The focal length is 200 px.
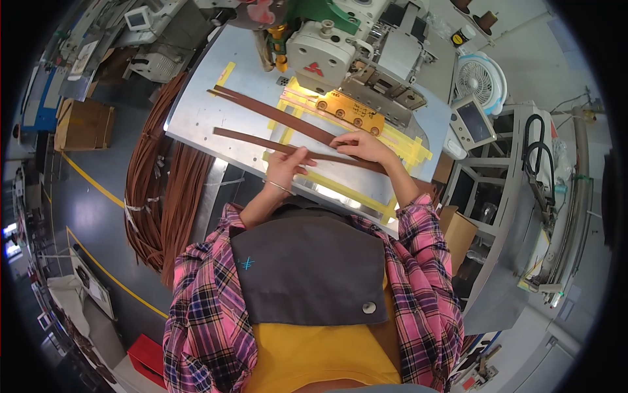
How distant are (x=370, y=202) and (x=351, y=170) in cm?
10.2

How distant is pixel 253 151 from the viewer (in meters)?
0.499

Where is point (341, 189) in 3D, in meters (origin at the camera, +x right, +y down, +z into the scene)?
(0.080, -0.028, 0.531)

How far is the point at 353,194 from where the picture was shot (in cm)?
53.0

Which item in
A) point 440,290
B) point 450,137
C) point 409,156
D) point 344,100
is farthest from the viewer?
point 450,137

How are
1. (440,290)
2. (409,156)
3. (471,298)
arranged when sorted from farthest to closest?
(471,298), (409,156), (440,290)

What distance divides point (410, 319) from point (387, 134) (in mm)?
467

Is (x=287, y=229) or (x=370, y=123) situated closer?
(x=287, y=229)

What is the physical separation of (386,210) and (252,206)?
1.198 feet

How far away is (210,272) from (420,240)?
0.365 metres

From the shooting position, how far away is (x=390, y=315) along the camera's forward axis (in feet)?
0.630

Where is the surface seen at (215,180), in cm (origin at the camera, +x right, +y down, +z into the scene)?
(-39.5, -7.9, 76.3)

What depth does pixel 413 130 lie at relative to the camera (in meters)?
0.512

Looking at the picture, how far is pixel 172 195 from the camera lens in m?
0.701

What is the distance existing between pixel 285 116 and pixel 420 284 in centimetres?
47.3

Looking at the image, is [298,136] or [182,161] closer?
[298,136]

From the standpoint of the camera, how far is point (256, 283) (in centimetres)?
21.8

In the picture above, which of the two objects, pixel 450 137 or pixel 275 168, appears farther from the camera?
pixel 450 137

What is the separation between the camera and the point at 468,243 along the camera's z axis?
0.874m

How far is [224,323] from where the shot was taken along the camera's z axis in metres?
0.176

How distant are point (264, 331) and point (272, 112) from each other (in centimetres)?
48.3

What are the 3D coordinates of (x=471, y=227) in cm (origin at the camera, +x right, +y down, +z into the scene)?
(91.2, 15.8, 86.1)

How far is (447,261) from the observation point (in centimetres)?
30.8
